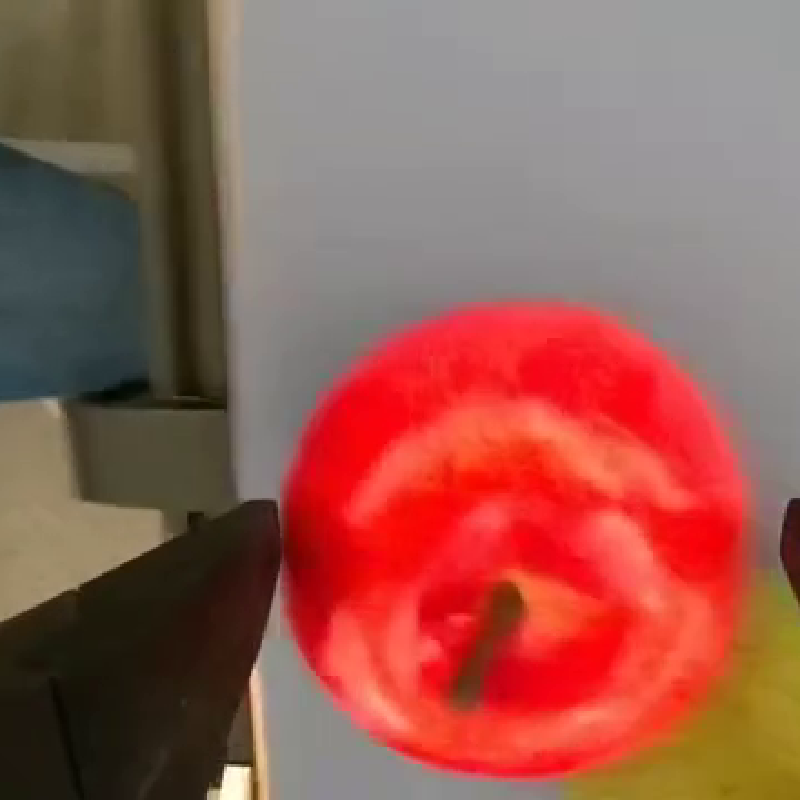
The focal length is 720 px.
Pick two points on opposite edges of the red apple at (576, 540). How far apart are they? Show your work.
Real size: about 6.8 cm
Edges: (285, 540), (745, 540)
Apparent size = 745 - 285 = 460 px
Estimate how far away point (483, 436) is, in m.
0.096
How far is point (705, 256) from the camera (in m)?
0.144
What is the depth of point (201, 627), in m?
0.081
